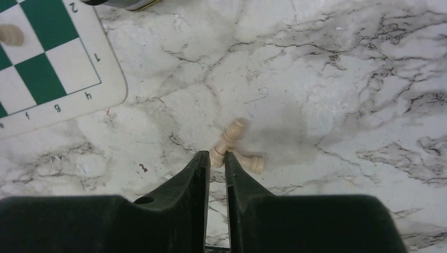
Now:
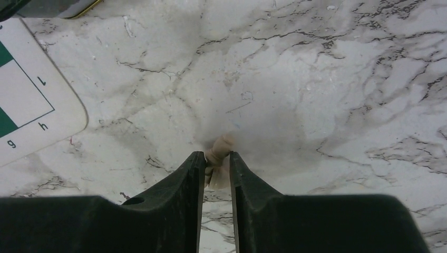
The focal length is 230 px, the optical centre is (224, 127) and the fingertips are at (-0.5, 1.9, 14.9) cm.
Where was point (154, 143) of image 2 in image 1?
[178, 122]
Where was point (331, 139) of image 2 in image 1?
[328, 137]
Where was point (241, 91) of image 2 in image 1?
[259, 86]
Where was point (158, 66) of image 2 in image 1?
[195, 57]
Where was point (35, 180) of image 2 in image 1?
[68, 143]
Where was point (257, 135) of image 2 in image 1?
[267, 126]
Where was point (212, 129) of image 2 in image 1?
[229, 116]
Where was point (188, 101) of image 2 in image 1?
[214, 90]
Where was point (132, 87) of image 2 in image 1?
[169, 72]
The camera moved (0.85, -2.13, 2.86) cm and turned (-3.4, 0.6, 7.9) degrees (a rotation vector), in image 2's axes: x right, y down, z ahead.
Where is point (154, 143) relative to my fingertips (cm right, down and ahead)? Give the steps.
In image 1: (178, 122)
Lens distortion: small
With the camera's turn undone = (178, 122) rotated by (3.4, -0.6, -7.9) degrees = (174, 115)
Shift in y = 115 - 143 = -28 px
Pixels from centre = 115 - 127 = -12 px
Depth = (focal length * move down - pixels from centre * move ahead) / shift = (230 * (-2.13) - (-12) * 2.86) / (-28) = (-489.9 - (-34.32)) / (-28) = -455.58 / (-28) = 16.3 cm
Right of the camera = (x - centre x) * depth / focal length = (154 - 224) * 16.3 / 230 = -5.0 cm
Down from the camera = (y - centre y) * depth / focal length = (143 - 127) * 16.3 / 230 = 1.1 cm
Offset = (right, down, depth) - fingertips = (-5.0, 1.1, 16.3) - (-0.5, 1.9, 14.9) = (-4.5, -0.8, 1.4) cm
Between the fingers? maybe
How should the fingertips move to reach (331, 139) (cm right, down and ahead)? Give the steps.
In image 1: (328, 137)
Lens distortion: small
With the camera's turn undone = (328, 137) rotated by (3.4, -0.6, -7.9) degrees = (325, 109)
Shift in y = 109 - 139 = -30 px
Pixels from centre = 109 - 127 = -18 px
Depth = (focal length * move down - pixels from centre * move ahead) / shift = (230 * (-2.13) - (-18) * 2.86) / (-30) = (-489.9 - (-51.48)) / (-30) = -438.42 / (-30) = 14.6 cm
Right of the camera = (x - centre x) * depth / focal length = (331 - 224) * 14.6 / 230 = 6.8 cm
Down from the camera = (y - centre y) * depth / focal length = (139 - 127) * 14.6 / 230 = 0.8 cm
Offset = (right, down, depth) - fingertips = (6.8, 0.8, 14.6) - (-0.5, 1.9, 14.9) = (7.3, -1.1, -0.3) cm
Between the fingers? no
